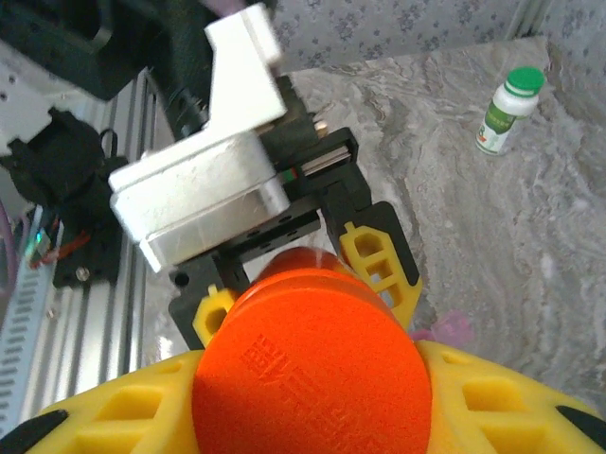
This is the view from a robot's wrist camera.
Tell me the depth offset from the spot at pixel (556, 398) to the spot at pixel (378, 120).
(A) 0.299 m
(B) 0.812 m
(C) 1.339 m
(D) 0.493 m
D
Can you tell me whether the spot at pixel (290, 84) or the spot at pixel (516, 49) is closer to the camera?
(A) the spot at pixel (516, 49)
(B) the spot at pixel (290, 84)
B
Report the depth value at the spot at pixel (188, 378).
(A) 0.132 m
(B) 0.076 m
B
